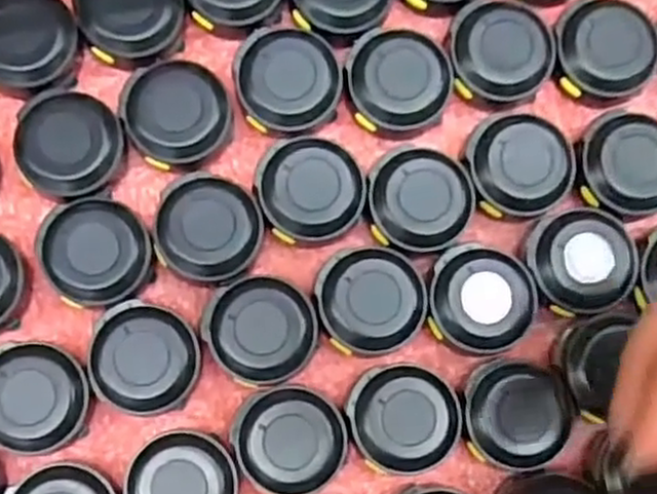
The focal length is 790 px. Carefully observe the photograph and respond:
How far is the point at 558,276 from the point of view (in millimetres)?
220

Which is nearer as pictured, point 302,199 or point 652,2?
point 302,199

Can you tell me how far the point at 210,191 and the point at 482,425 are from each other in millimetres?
97

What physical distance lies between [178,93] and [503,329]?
109mm

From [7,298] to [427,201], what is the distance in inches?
4.56

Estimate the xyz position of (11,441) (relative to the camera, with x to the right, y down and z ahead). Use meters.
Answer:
(-0.082, 0.050, 0.200)

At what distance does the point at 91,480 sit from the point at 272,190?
0.09m

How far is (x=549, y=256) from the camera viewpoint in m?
0.22

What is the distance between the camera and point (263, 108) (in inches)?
8.81

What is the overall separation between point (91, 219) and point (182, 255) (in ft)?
0.09

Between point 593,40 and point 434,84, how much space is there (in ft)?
0.16

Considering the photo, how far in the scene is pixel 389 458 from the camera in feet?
0.68

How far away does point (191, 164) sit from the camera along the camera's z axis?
22.6 cm

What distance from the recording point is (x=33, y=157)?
0.21m

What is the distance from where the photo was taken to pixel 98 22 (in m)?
0.22

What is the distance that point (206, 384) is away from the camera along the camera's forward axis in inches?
8.55

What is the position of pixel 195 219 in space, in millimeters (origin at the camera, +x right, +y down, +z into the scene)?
(-36, -7, 214)

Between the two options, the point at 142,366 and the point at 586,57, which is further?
the point at 586,57

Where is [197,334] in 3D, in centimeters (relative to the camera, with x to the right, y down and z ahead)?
(-3.5, 2.4, 21.1)

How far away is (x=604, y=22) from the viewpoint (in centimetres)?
23.4
